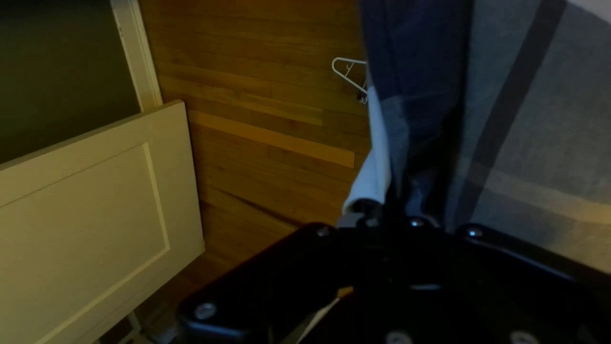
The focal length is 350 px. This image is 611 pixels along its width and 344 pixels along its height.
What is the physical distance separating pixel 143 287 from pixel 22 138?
0.961 metres

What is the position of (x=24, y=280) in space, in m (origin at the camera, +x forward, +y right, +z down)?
(1.257, -1.016, 0.385)

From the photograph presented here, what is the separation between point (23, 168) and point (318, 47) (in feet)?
3.289

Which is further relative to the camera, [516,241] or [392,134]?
[392,134]

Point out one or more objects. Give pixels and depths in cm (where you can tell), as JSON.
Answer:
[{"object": "duvet", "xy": [534, 110]}, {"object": "white door", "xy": [96, 230], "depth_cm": 145.1}]

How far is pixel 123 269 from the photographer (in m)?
1.685

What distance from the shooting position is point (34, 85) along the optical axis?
1.253 metres

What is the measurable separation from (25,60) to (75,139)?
310 mm

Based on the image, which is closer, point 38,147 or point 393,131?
point 393,131

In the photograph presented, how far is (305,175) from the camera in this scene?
141.2 centimetres

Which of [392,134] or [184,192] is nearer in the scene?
[392,134]

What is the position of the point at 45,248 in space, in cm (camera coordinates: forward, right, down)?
(128.2, -96.1, 27.5)

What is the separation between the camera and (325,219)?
1478mm

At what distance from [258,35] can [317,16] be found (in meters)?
0.253

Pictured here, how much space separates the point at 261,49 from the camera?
1221 millimetres

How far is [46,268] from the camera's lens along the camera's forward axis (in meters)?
1.317

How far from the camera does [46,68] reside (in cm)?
126.9

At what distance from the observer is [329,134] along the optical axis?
123.7 centimetres
